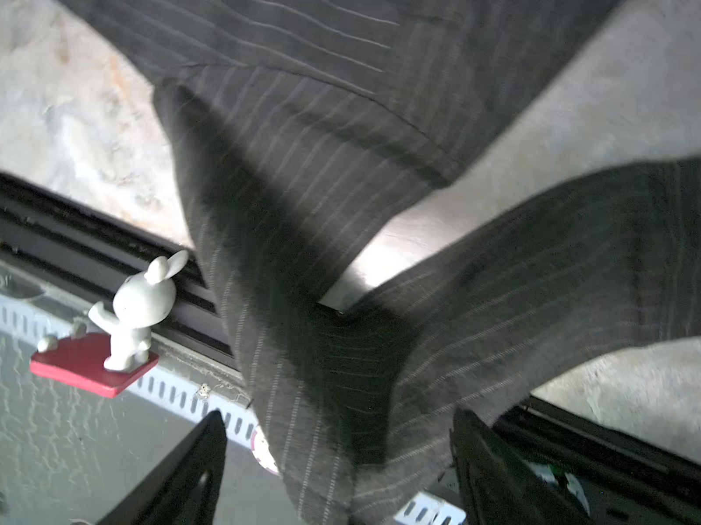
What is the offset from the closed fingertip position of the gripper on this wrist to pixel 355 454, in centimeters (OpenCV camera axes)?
(0.8, 3.4, 4.3)

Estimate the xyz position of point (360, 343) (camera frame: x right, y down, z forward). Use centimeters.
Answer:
(0.6, 5.3, 20.5)

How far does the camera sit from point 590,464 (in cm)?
22.9

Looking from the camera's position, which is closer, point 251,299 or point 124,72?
point 251,299

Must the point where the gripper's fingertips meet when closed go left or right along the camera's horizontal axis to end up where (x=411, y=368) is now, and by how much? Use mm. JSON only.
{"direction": "right", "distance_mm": 38}

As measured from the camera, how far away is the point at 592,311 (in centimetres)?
18.7

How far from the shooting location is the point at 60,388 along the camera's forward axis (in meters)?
0.278

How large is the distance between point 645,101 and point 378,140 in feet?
0.473

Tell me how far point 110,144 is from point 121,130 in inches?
0.57

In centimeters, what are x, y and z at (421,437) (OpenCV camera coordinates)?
(2.2, 5.2, 9.6)

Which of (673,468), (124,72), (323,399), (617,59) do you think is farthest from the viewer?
(673,468)

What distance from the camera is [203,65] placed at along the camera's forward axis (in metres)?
0.181

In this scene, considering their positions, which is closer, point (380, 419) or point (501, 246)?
point (380, 419)

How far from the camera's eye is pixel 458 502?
68mm

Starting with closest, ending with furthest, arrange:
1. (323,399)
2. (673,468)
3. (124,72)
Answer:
(323,399)
(124,72)
(673,468)

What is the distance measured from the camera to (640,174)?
17.3 centimetres

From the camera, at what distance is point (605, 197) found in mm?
169

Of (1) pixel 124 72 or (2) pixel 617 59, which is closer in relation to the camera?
(2) pixel 617 59

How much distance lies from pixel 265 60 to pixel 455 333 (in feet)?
0.611

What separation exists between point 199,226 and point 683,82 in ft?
0.880

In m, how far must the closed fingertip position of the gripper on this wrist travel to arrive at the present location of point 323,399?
0.051

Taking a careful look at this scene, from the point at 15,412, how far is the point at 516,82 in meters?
0.524

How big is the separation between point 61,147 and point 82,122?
1.10 inches

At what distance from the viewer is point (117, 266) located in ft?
0.776

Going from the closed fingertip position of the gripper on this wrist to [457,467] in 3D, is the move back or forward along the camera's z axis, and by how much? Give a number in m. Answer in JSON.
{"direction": "back", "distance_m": 0.024}

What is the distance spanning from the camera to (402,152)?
0.183 metres

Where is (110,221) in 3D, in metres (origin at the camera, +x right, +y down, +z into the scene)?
(-0.197, -0.032, 0.232)
